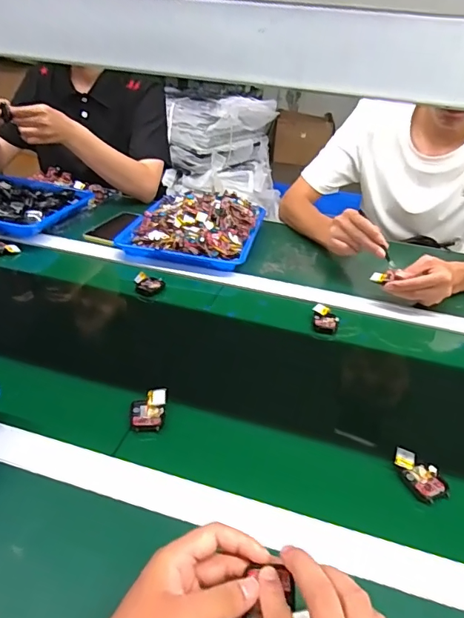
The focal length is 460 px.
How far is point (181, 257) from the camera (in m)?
0.90
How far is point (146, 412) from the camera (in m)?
0.52
